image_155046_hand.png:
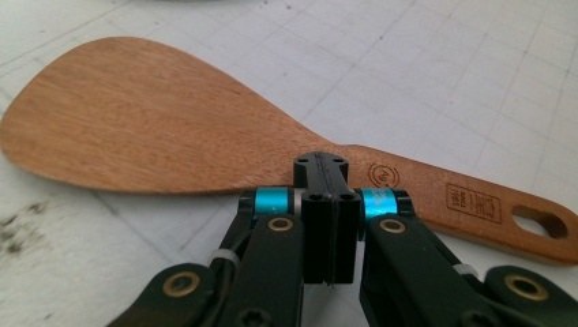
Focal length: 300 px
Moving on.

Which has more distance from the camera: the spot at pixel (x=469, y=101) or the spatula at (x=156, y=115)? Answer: The more distant is the spot at pixel (x=469, y=101).
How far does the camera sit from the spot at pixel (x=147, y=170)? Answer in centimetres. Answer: Somewhere near 9.5 centimetres.
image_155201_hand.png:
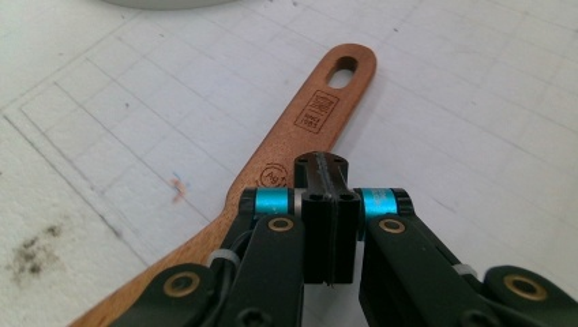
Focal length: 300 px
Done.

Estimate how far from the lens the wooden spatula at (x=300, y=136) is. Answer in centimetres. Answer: 11.2 centimetres, roughly.
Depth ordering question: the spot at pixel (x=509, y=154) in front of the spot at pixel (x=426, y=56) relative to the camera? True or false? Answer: True.
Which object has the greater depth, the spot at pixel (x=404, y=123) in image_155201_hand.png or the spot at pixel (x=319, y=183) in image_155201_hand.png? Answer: The spot at pixel (x=404, y=123) in image_155201_hand.png is further.
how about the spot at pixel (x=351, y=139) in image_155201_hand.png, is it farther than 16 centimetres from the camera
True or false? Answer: False.
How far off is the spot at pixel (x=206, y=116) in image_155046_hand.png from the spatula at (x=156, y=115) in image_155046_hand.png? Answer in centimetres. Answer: Estimated: 1.8 centimetres.
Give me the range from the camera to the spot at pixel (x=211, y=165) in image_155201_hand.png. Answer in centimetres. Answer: I'd say 12.1 centimetres.
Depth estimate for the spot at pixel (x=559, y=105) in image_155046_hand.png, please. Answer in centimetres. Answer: Looks like 15.0 centimetres.
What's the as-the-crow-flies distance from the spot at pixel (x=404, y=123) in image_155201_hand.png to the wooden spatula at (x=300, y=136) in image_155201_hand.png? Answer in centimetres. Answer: Looks like 4.7 centimetres.
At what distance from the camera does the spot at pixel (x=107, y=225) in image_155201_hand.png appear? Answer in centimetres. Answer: I'd say 11.2 centimetres.
